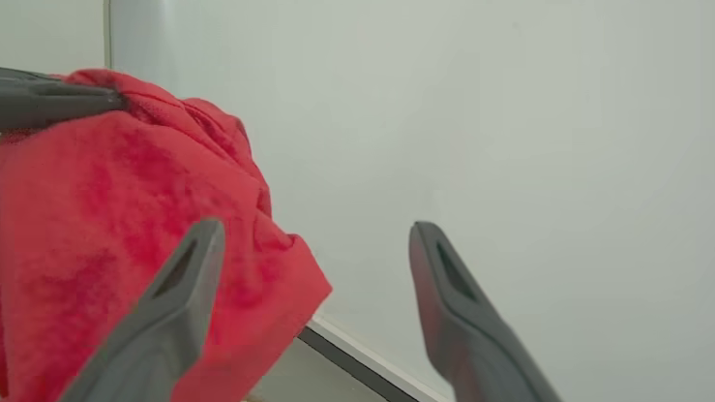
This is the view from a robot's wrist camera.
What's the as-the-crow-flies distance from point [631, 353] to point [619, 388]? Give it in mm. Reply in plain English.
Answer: My estimate is 53 millimeters.
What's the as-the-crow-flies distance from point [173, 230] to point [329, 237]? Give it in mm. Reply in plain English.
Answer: My estimate is 673 millimeters.
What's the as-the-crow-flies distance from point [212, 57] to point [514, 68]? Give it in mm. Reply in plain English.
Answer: My estimate is 577 millimeters.
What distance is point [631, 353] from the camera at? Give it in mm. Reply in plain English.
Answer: Around 570 millimeters.
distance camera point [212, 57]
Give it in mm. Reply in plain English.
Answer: I'd say 894 millimeters.
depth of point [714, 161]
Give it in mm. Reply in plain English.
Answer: Approximately 481 millimeters.
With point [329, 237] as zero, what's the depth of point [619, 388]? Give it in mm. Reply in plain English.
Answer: Close to -233 millimeters.
